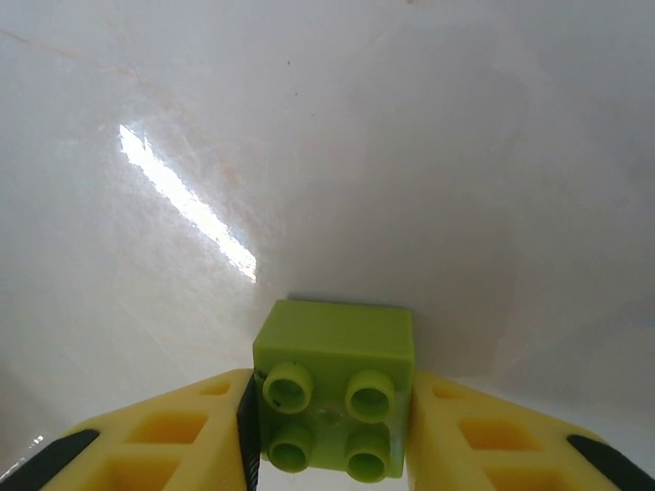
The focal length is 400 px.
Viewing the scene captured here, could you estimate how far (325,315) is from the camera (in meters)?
0.091

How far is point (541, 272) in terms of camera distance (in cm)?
8.5

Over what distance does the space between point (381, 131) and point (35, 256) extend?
9.9 cm

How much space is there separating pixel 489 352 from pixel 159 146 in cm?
9.0

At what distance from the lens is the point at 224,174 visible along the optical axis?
0.091 metres

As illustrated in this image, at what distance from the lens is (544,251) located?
83 millimetres

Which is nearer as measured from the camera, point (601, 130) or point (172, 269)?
point (601, 130)

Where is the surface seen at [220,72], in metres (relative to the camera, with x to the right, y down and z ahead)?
(-0.022, -0.036, 0.083)

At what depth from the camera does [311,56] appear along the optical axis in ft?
0.259

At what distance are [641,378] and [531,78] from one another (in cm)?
7.1

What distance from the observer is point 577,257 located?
0.083 m

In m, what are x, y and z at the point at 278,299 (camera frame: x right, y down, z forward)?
(-0.011, 0.013, 0.097)

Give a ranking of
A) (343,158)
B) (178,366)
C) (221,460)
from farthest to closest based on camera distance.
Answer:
(178,366) → (343,158) → (221,460)

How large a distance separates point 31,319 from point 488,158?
0.132 m

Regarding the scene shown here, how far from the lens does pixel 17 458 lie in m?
0.144

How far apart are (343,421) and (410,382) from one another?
0.017 metres

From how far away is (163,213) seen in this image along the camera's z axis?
0.320 ft

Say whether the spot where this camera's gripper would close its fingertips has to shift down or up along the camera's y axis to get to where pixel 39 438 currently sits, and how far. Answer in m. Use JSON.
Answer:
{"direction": "down", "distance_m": 0.033}

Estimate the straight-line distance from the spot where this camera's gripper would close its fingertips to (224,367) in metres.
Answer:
0.034

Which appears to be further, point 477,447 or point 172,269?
point 172,269

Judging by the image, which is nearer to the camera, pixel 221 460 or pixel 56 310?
pixel 221 460

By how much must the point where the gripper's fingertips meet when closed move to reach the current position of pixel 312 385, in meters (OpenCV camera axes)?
(-0.004, -0.005, -0.012)

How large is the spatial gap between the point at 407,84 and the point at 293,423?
74 millimetres

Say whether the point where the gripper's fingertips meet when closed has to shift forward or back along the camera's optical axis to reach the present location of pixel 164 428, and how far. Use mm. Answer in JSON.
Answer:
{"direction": "back", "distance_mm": 22}

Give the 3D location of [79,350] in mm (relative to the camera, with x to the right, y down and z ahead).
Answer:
(-74, 31, 119)

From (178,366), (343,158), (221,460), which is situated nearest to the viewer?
(221,460)

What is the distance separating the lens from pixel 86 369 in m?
0.121
